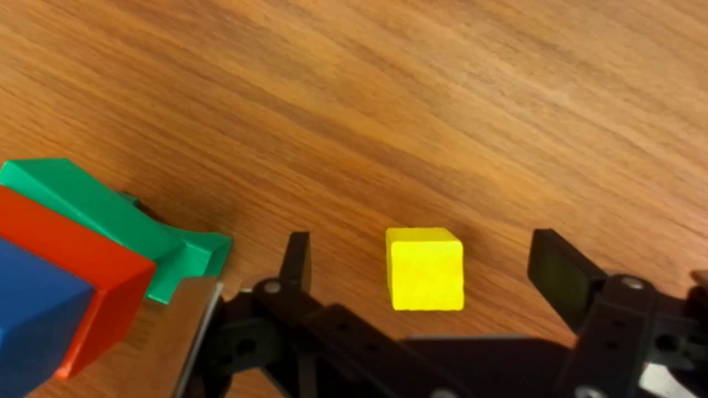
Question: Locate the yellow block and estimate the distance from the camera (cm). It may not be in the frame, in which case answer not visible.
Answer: [427, 275], 17 cm

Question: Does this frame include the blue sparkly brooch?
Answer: No.

